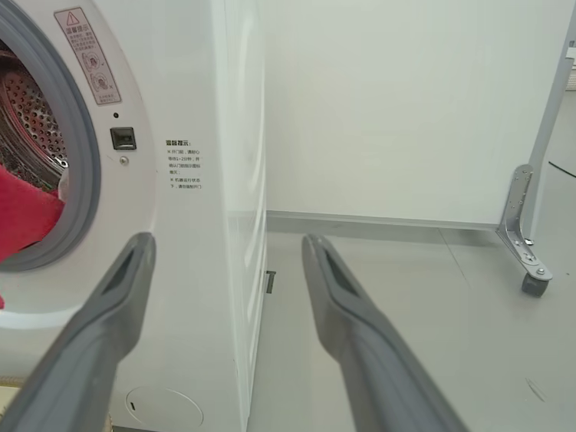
Prompt: What's the camera's distance to the point at x=496, y=56? Roughly is fine.
Response: 0.81m

Prompt: Could you estimate how far the point at x=375, y=70 is from the camera? Roughly is fine.
Response: 0.83m

Prompt: I want to know how far the point at x=116, y=163 is from the camera. Roughly is fine.
Response: 0.34m

Prompt: Tell me which of the point at x=197, y=173 and the point at x=366, y=93 sits nearer to the lens.
Response: the point at x=197, y=173

